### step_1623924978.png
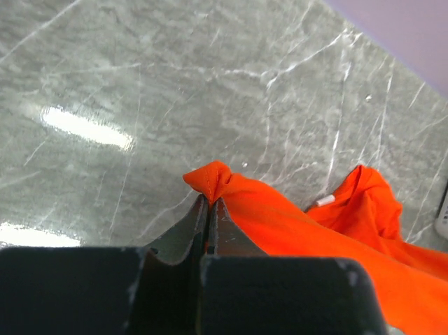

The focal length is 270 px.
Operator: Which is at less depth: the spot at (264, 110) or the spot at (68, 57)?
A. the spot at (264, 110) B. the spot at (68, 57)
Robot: B
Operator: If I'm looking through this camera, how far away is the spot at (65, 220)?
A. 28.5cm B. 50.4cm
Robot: A
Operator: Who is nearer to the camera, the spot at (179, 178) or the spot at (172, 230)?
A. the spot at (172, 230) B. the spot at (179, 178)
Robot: A
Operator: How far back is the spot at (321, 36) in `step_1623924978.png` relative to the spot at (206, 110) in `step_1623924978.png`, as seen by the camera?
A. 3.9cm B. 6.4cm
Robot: B
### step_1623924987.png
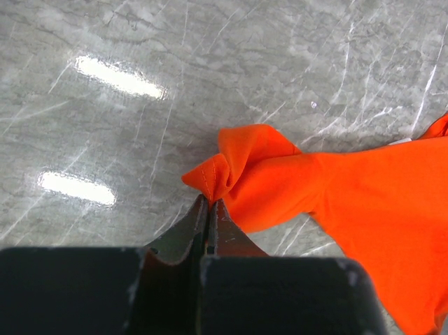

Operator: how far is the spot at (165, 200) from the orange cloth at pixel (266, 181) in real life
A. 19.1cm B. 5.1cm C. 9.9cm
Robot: C
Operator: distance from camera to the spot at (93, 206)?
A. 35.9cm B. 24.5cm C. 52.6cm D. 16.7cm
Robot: B
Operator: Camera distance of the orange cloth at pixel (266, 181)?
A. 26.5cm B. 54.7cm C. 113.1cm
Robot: A
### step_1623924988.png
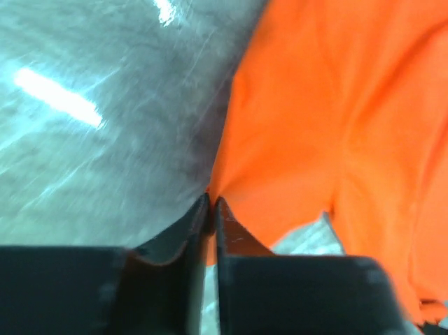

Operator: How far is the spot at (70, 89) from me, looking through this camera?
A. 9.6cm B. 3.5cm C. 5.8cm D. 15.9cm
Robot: D
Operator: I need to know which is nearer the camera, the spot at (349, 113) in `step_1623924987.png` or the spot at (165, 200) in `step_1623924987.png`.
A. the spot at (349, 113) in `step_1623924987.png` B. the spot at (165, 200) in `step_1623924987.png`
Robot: B
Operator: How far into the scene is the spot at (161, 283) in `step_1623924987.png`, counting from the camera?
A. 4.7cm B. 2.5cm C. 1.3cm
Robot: A
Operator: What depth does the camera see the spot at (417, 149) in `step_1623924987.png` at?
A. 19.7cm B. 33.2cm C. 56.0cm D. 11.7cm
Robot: B
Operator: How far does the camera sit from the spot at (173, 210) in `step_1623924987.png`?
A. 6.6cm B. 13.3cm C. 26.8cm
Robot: C
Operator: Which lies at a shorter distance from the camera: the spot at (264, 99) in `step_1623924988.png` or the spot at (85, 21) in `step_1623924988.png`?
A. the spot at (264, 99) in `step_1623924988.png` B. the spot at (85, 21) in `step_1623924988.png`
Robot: B
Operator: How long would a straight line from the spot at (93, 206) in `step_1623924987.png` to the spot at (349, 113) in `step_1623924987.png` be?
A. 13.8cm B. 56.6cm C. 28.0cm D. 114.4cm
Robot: C
